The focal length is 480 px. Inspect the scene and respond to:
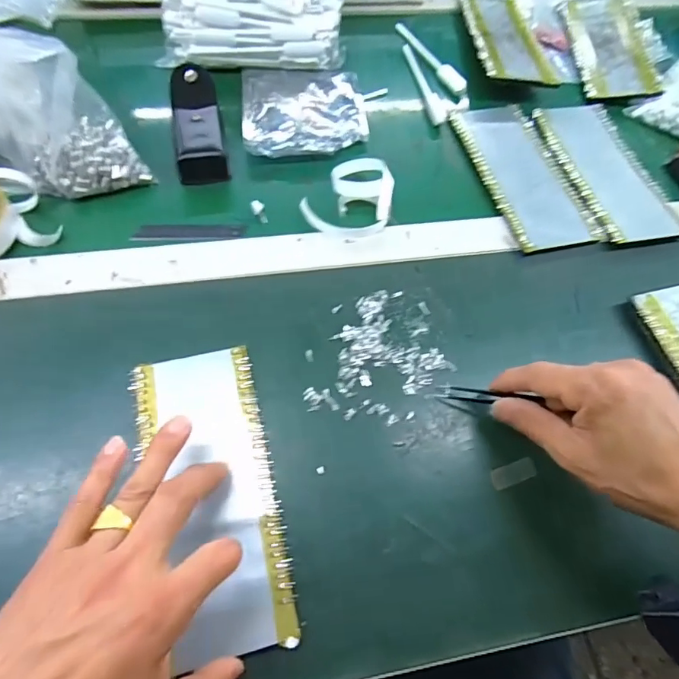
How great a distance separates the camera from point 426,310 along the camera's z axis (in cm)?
40.8

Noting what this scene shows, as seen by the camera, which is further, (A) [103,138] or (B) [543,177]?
(B) [543,177]

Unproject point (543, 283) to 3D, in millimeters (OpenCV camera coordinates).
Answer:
(184, -50, 429)

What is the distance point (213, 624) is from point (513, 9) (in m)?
0.742

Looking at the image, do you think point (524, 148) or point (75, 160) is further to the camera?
point (524, 148)

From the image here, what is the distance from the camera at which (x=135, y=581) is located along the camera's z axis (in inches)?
8.88

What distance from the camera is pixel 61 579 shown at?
0.226 metres

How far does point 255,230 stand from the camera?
17.20 inches

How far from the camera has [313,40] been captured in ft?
1.679

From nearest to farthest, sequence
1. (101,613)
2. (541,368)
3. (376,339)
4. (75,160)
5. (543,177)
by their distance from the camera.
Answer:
(101,613) → (541,368) → (376,339) → (75,160) → (543,177)

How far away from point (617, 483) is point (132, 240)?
412 mm

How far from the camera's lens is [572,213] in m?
0.466

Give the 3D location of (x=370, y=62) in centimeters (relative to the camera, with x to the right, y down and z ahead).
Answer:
(3.6, -32.8, 56.3)

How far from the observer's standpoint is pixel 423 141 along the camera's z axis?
510 mm

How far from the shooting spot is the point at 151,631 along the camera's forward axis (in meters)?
0.216

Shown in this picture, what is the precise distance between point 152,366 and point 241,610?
0.179 m

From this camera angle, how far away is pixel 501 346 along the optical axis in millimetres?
396

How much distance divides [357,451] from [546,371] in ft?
0.464

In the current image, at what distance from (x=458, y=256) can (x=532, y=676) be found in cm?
38.8

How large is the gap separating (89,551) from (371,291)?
27.4 centimetres

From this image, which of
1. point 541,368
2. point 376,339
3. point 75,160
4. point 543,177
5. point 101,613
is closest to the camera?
point 101,613

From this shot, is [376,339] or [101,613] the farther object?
[376,339]

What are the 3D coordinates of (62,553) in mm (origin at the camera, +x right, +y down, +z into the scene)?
(-139, 107, 238)
